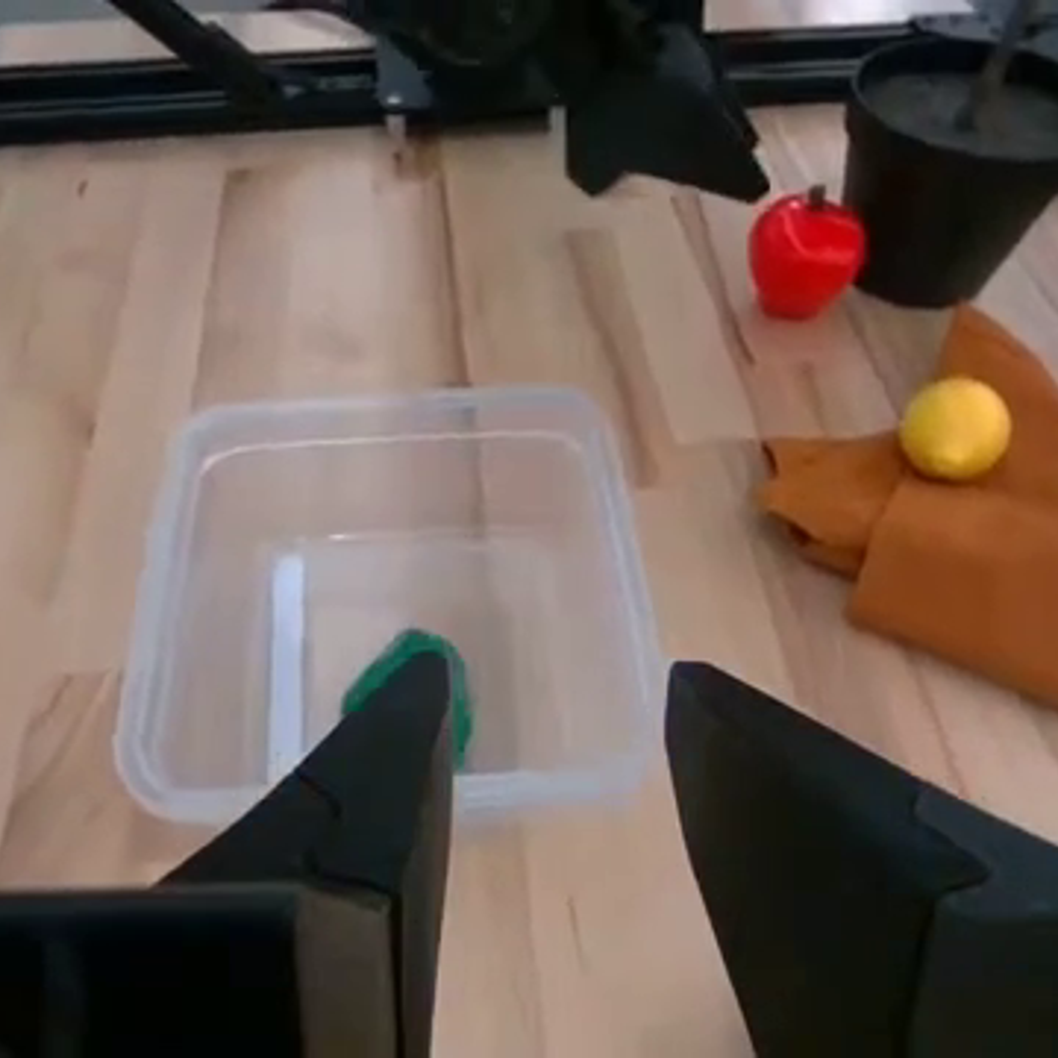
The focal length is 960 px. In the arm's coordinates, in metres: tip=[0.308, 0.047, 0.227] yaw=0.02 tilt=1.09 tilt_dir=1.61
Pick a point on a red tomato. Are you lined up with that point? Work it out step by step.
Red tomato: pixel (806, 233)
Spot straight below the gripper: below the image
Offset right in the image ~ 0.155 m
Offset up in the image ~ 0.370 m
Image right, in the arm's axes = (cos(yaw), sin(yaw)) = (cos(0.02), sin(0.02)) = (1.000, 0.020)
Image up, in the arm's axes = (-sin(yaw), cos(yaw)) = (-0.020, 1.000)
Move = offset right * image right + offset up * image up = 0.155 * (1.000, 0.020) + 0.370 * (-0.020, 1.000) = (0.148, 0.373) m
New position = tip + move = (0.308, 0.047) + (0.148, 0.373) = (0.456, 0.420) m
Length of the move = sqrt(0.148**2 + 0.373**2) = 0.401 m
Lined up (within 0.02 m)? 0.401 >= 0.02, so no
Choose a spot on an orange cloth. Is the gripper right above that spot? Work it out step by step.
Orange cloth: pixel (1047, 571)
Spot straight below the gripper: below the image
Offset right in the image ~ 0.205 m
Offset up in the image ~ 0.172 m
Image right, in the arm's axes = (cos(yaw), sin(yaw)) = (cos(0.02), sin(0.02)) = (1.000, 0.020)
Image up, in the arm's axes = (-sin(yaw), cos(yaw)) = (-0.020, 1.000)
Move = offset right * image right + offset up * image up = 0.205 * (1.000, 0.020) + 0.172 * (-0.020, 1.000) = (0.202, 0.176) m
New position = tip + move = (0.308, 0.047) + (0.202, 0.176) = (0.510, 0.223) m
Length of the move = sqrt(0.202**2 + 0.176**2) = 0.268 m
Lined up (within 0.02 m)? 0.268 >= 0.02, so no
